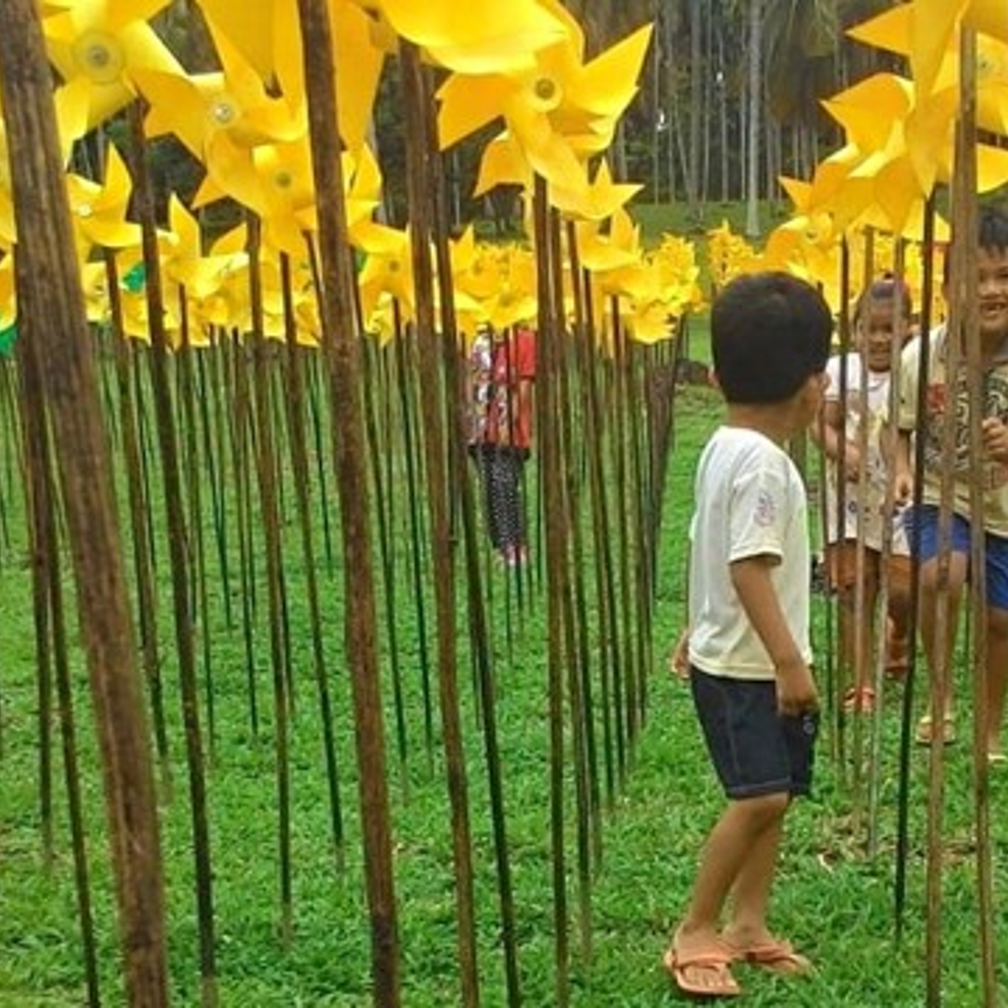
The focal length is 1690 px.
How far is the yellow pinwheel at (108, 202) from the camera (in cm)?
262.7
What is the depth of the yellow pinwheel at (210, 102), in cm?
193.1
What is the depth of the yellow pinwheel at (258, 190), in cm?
233.6
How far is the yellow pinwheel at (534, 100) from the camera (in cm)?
200.2
